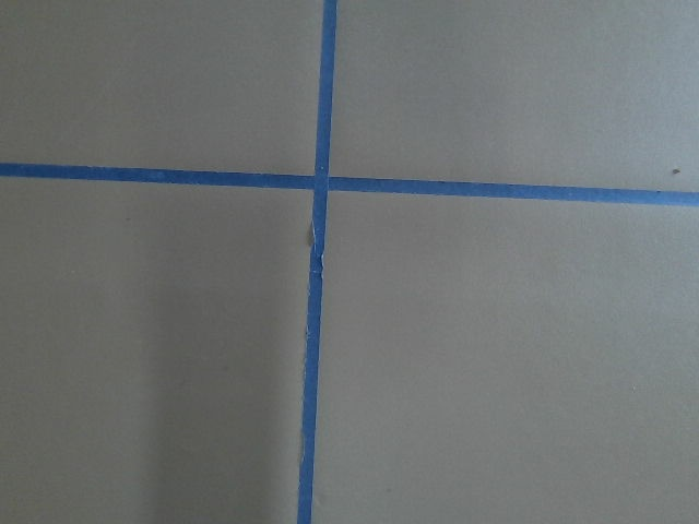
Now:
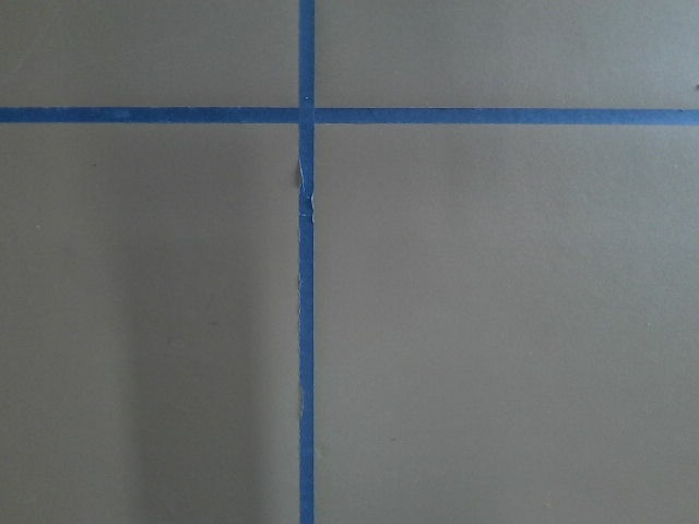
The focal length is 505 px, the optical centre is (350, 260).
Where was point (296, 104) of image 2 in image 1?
[312, 173]
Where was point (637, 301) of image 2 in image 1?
[622, 365]
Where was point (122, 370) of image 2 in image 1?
[136, 409]
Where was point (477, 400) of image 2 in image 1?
[470, 454]
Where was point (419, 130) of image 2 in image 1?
[422, 200]
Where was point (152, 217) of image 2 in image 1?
[176, 268]
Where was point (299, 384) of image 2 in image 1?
[301, 431]
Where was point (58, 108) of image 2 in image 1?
[101, 168]
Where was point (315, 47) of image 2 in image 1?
[331, 125]
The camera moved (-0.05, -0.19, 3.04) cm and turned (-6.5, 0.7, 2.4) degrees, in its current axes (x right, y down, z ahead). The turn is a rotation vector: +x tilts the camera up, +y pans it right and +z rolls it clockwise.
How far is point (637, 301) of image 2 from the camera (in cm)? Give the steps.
Same point in image 1: (622, 365)
Lens distortion: small
With the camera's turn undone = (622, 365) rotated by (6.5, -0.7, -2.4) degrees = (613, 295)
Parallax in x = 613 − 637 = -24 px
Pixels from centre = 613 − 350 = 263 px
Depth = (focal length × move right − pixels from centre × move ahead) ÷ parallax = (505 × (-0.05) − 263 × 3.04) ÷ (-24) = (-25.25 − 799.52) ÷ (-24) = -824.77 ÷ (-24) = 34.4 cm
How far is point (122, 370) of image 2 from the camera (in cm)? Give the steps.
Same point in image 1: (136, 409)
Lens distortion: small
With the camera's turn undone = (136, 409) rotated by (6.5, -0.7, -2.4) degrees = (140, 358)
Parallax in x = 140 − 122 = 18 px
Pixels from centre = 140 − 350 = -210 px
Depth = (focal length × move right − pixels from centre × move ahead) ÷ parallax = (505 × (-0.05) − (-210) × 3.04) ÷ 18 = (-25.25 − (-638.4)) ÷ 18 = 613.15 ÷ 18 = 34.1 cm
